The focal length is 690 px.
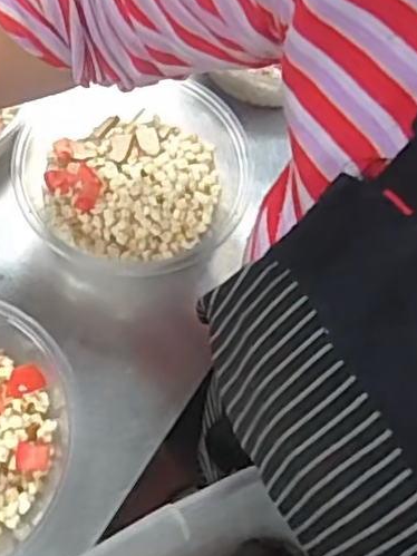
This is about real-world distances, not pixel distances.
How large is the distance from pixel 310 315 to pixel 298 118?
0.234ft

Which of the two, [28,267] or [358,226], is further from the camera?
[28,267]

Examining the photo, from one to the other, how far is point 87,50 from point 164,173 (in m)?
0.161

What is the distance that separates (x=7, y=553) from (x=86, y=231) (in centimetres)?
20.7

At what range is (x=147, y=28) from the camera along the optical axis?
13.17 inches

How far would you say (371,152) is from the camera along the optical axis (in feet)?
0.774

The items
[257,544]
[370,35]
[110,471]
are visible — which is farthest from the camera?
[110,471]

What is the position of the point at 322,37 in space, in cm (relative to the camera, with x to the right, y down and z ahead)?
(4.0, -8.3, 23.6)

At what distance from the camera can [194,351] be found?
52.3 cm

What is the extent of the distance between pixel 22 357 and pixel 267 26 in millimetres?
279

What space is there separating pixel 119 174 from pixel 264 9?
10.09 inches

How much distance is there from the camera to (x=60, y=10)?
1.112ft

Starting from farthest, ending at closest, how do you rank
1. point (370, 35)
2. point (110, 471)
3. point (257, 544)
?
point (110, 471) > point (257, 544) > point (370, 35)

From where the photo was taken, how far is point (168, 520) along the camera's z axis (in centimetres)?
37.4

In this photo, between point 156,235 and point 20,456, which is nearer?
point 20,456

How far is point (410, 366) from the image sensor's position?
23.5cm

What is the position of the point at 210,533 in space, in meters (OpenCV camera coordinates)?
(-0.001, 0.130, 0.390)

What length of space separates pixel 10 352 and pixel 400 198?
1.028 ft

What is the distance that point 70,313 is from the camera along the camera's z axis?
0.521 m

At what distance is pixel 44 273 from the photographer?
0.525 metres

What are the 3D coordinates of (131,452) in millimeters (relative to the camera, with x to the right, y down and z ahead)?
(-54, 116, 487)

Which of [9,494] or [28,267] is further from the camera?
[28,267]

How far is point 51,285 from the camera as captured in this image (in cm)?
52.4
